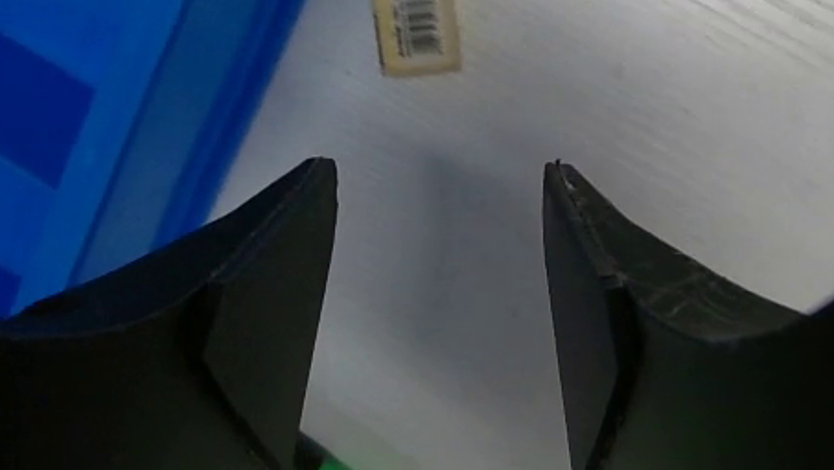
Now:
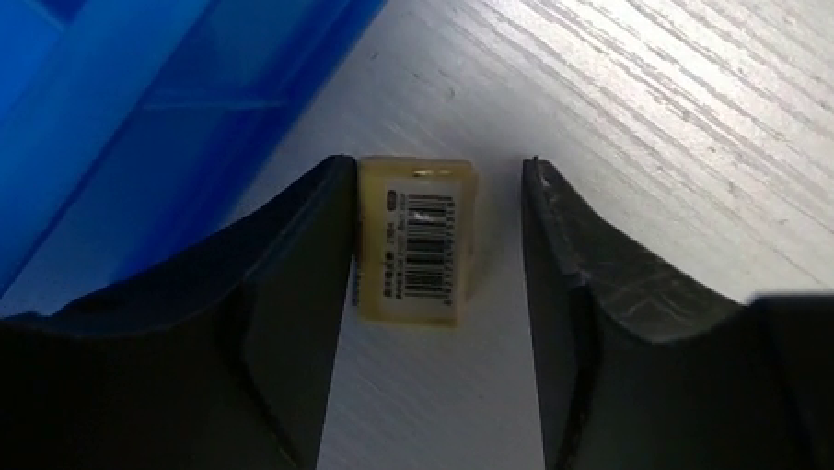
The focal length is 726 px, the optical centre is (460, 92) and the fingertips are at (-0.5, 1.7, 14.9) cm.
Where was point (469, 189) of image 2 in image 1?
out of view
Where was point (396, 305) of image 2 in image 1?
[407, 60]
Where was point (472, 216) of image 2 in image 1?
out of view
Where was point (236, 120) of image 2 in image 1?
out of view
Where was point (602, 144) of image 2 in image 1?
out of view
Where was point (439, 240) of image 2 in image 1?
[429, 13]
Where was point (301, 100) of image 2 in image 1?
out of view
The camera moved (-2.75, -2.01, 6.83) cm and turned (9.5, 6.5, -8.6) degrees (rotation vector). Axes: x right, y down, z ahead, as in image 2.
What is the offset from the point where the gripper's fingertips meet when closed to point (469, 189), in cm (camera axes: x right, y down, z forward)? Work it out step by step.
Match in image 1: out of view, so can't triangulate
Depth ≈ 14.3 cm
Right of the camera = (x - centre x) × depth / focal length = (469 - 460) × 14.3 / 726 = 0.2 cm
Down from the camera = (y - centre y) × depth / focal length = (189 - 92) × 14.3 / 726 = 1.9 cm
From the fingertips = (right, down, depth) - fingertips = (0.2, 1.9, 14.3) - (-0.5, 1.7, 14.9) = (0.7, 0.2, -0.6) cm
Would the fingertips close on that exact spot? yes
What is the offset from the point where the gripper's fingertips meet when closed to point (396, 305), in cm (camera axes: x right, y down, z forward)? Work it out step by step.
Match in image 1: (407, 60)
Lens distortion: small
Corrected for the turn = (407, 60) rotated by (-9.5, -6.5, 8.6) degrees = (319, 167)
Shift in y = 167 - 305 = -138 px
Pixels from centre = 167 - 92 = 75 px
Depth = (focal length × move down - pixels from centre × move ahead) / shift = (726 × (-2.01) - 75 × 6.83) / (-138) = (-1459.26 - 512.25) / (-138) = -1971.51 / (-138) = 14.3 cm
Right of the camera = (x - centre x) × depth / focal length = (396 - 460) × 14.3 / 726 = -1.3 cm
Down from the camera = (y - centre y) × depth / focal length = (305 - 92) × 14.3 / 726 = 4.2 cm
From the fingertips = (right, down, depth) - fingertips = (-1.3, 4.2, 14.3) - (-0.5, 1.7, 14.9) = (-0.8, 2.5, -0.6) cm
Would the fingertips close on that exact spot? maybe
